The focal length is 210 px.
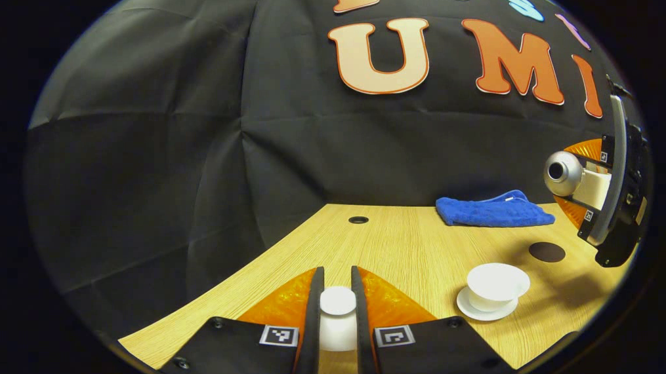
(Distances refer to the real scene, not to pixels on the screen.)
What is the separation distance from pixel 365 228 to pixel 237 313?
390 millimetres

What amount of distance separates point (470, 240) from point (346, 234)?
0.298 m

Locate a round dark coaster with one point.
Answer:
(546, 251)

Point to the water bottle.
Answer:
(562,173)

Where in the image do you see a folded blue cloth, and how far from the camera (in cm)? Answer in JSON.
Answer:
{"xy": [494, 212], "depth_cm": 43.8}

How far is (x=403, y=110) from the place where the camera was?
0.546m

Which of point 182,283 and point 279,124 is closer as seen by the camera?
point 182,283

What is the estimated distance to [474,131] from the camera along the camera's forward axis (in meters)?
0.495

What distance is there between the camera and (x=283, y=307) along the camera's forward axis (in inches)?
3.50

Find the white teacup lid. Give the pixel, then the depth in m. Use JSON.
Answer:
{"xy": [337, 316], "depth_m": 0.088}

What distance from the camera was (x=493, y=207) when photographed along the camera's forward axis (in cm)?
46.5

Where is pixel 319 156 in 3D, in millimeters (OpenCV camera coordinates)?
(-45, -113, 669)

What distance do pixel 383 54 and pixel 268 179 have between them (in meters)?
0.599

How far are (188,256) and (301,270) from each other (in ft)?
1.070

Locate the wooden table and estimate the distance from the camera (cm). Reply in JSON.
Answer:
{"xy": [398, 251], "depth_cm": 39.5}

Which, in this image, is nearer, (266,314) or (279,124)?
(266,314)

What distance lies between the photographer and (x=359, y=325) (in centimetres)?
7.4

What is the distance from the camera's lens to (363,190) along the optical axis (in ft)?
2.218

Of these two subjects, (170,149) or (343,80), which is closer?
(170,149)

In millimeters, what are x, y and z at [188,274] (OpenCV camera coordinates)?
(-374, 260, 406)

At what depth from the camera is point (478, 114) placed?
470mm

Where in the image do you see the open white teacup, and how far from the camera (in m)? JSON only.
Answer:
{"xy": [497, 282], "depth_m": 0.163}

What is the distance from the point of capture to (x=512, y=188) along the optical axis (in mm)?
502
